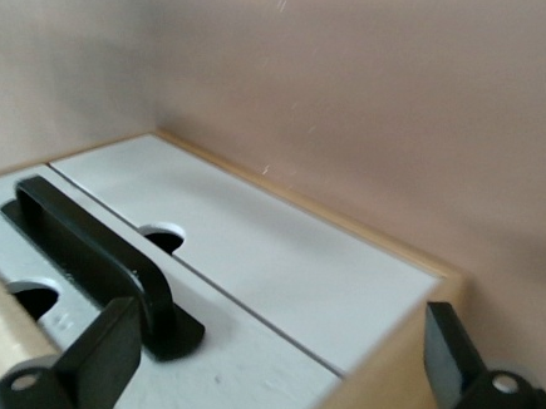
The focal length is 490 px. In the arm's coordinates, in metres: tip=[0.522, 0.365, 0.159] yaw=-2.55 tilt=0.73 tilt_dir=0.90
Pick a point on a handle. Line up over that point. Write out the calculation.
Handle: pixel (85, 251)
Where the gripper would land: (469, 174)
Error right in the picture ≈ -0.165 m
Error up in the picture ≈ -0.042 m
Picture right, in the arm's axes = (cos(yaw), sin(yaw)) = (cos(-2.55), sin(-2.55)) = (-0.830, -0.558)
Picture up, in the arm's axes = (-sin(yaw), cos(yaw)) = (0.558, -0.830)
Move = error right * picture right + error up * picture up = -0.165 * (-0.830, -0.558) + (-0.042) * (0.558, -0.830) = (0.114, 0.127) m
Target = tip + move = (0.522, 0.365) + (0.114, 0.127) = (0.636, 0.492) m
Length of the move = sqrt(0.114^2 + 0.127^2) = 0.171 m
Already lined up (within 0.02 m)? 0.171 >= 0.02, so no
